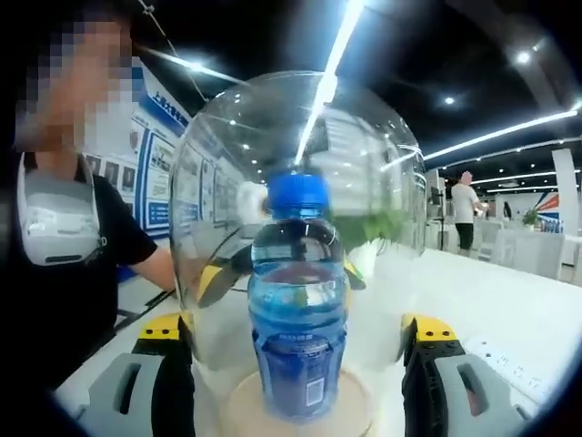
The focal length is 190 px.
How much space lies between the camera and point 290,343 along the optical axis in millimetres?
96

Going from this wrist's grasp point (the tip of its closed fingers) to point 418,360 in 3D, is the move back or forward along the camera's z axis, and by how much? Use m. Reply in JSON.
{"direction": "back", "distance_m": 0.075}

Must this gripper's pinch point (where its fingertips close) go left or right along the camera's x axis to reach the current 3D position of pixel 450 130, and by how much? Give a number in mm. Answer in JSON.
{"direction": "right", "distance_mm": 2888}

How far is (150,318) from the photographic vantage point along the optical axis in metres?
0.26

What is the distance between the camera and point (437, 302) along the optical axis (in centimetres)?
33.9

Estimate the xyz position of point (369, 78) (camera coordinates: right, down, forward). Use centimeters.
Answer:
(99.8, -203.4, 198.0)

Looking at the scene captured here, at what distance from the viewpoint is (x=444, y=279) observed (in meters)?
0.48

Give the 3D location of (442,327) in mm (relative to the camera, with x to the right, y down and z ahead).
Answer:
(76, 54, 69)

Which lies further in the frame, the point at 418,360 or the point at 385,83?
the point at 385,83

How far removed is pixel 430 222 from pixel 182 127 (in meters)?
4.89

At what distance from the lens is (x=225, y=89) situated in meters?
2.28

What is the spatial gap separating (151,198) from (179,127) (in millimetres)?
1220

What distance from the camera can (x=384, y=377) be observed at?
0.539ft

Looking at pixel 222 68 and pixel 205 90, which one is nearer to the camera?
pixel 222 68

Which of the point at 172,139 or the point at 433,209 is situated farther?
the point at 433,209

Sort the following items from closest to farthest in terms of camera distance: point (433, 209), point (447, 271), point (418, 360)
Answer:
point (418, 360)
point (447, 271)
point (433, 209)

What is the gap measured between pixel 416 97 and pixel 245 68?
2.55 meters

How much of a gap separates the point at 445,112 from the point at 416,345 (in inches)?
144.78

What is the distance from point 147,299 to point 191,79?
2.95 metres

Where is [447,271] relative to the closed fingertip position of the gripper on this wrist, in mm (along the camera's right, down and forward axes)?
(545, 121, 413)

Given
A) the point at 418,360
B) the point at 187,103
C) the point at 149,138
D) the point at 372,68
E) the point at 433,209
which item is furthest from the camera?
the point at 433,209

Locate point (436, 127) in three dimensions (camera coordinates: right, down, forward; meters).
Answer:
(2.581, -1.812, 2.543)

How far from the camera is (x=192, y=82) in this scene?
6.291 ft

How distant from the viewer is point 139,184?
145.0 cm

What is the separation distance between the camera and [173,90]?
1.70 metres

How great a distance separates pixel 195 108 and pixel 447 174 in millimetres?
6087

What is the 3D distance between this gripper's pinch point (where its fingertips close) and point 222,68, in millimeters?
2971
